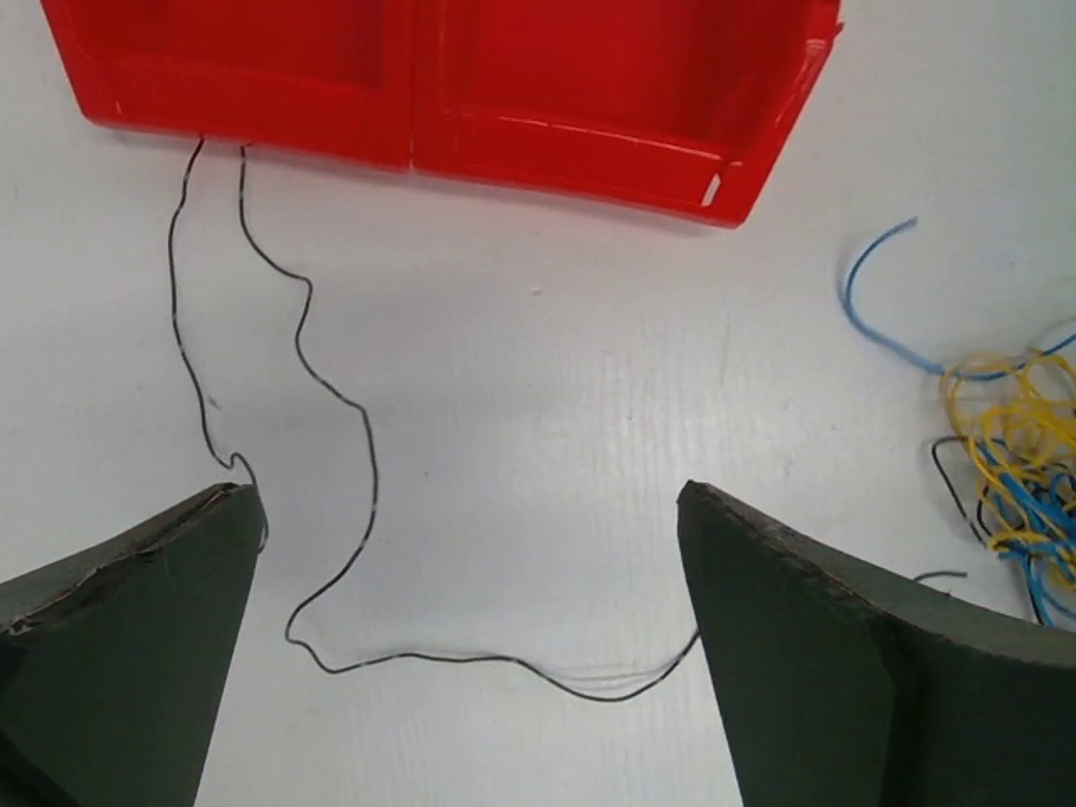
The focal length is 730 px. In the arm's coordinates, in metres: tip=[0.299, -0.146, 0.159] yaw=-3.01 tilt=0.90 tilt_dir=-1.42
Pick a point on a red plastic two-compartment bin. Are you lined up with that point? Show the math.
Red plastic two-compartment bin: at (609, 100)
Spot straight below the gripper: (478, 466)
Gap right in the picture ≈ 0.050 m
Gap up in the picture ≈ 0.143 m
Picture right, in the arm's axes = (cos(yaw), sin(yaw)) = (cos(-3.01), sin(-3.01)) = (-0.991, -0.131)
Picture up, in the arm's axes = (-sin(yaw), cos(yaw)) = (0.131, -0.991)
Move = gap right · picture right + gap up · picture up = 0.050 · (-0.991, -0.131) + 0.143 · (0.131, -0.991) = (-0.031, -0.148) m
New position = tip + move = (0.299, -0.146) + (-0.031, -0.148) = (0.268, -0.294) m
Length of the move = √((-0.031)² + (-0.148)²) = 0.151 m
Lined up (within 0.02 m)? 0.151 ≥ 0.02, so no
